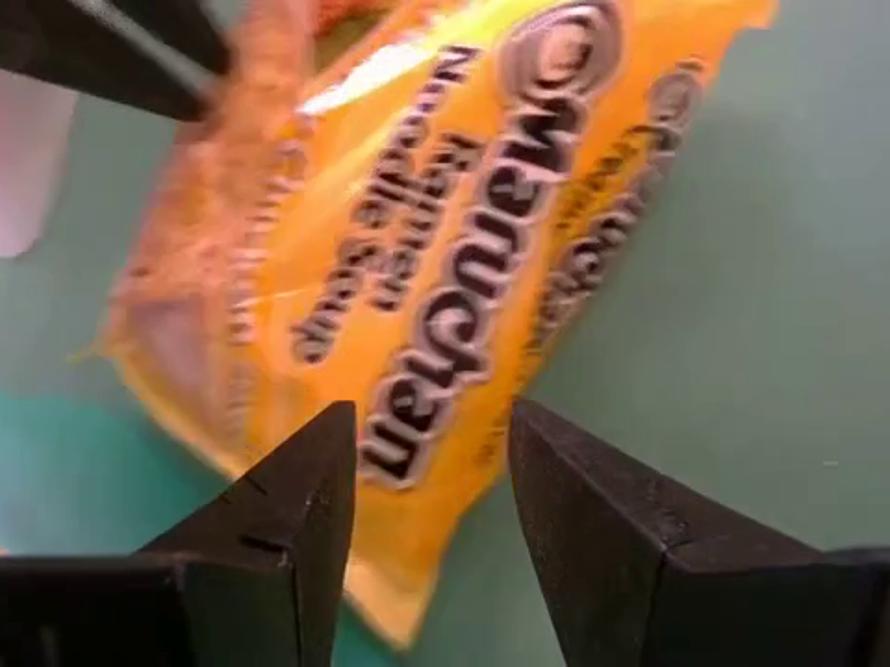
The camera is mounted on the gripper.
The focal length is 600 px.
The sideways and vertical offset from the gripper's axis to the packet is 0.002m to the left and 0.024m up.
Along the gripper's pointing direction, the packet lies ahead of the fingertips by 0.020m.
